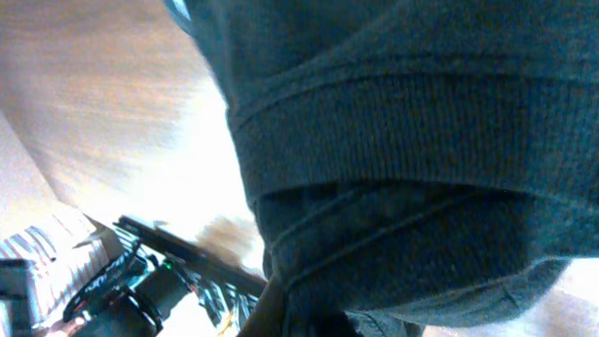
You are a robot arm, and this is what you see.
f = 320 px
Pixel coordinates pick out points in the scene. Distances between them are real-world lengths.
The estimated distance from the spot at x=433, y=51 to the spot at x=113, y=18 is 35.1 centimeters.
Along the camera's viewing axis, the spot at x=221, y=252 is 43.0 centimeters out.
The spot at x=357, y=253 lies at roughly 7.1 centimeters from the camera.
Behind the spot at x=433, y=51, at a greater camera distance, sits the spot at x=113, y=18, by 24.7 centimeters.
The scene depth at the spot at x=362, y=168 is 7.0 centimeters.
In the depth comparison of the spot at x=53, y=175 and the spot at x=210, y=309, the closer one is the spot at x=210, y=309.
